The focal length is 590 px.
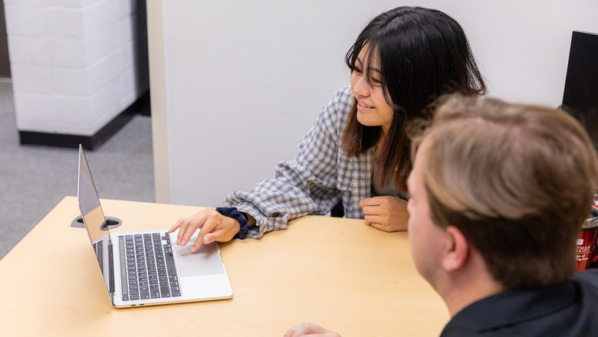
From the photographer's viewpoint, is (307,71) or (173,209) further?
(307,71)

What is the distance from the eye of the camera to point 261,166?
2.20 m

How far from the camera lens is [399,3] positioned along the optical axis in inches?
75.2

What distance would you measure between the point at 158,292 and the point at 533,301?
0.68 meters

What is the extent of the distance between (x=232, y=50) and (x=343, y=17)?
1.31 ft

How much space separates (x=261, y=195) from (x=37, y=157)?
7.05 ft

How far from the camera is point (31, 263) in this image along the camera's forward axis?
1.14 metres

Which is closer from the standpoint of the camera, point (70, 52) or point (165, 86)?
point (165, 86)

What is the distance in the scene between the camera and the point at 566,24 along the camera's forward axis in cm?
187

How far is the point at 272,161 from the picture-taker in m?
2.19

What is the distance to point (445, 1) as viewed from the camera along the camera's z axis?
6.18 feet

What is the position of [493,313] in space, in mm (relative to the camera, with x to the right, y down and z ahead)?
(208, 155, 629)

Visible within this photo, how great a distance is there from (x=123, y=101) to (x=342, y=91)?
231 centimetres

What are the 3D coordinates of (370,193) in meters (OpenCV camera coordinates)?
(0.18, 0.06, 1.51)

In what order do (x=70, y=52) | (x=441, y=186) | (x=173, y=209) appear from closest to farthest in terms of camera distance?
(x=441, y=186) < (x=173, y=209) < (x=70, y=52)

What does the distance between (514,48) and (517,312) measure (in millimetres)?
1475

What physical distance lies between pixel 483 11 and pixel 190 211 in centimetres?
115

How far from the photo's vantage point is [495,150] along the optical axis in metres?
0.57

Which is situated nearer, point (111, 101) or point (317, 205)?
point (317, 205)

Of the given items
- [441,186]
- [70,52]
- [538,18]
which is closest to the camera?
[441,186]

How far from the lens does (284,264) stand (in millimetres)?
1187

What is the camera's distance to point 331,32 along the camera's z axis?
196 cm

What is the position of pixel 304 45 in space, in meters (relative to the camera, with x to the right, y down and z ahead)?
(0.02, -0.42, 1.99)
